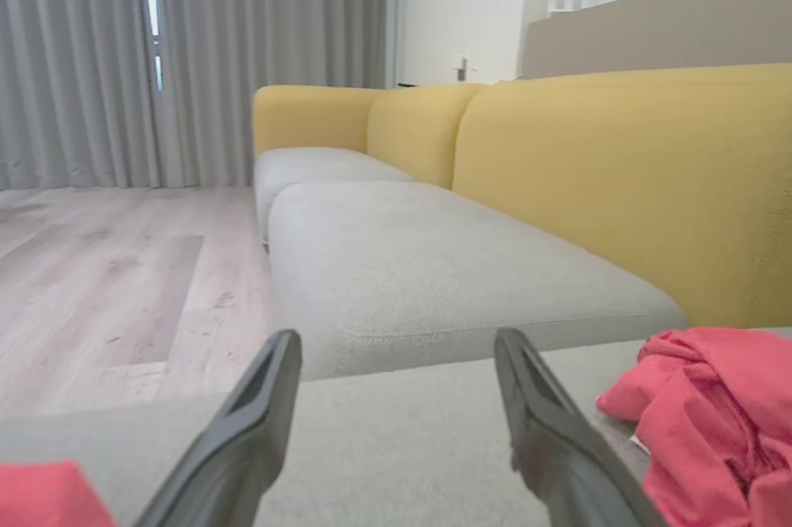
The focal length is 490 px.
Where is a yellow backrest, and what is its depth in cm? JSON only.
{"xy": [730, 176], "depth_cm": 68.9}
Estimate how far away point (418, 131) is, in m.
1.86
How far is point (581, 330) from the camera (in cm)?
65.3
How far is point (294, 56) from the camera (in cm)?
319.3
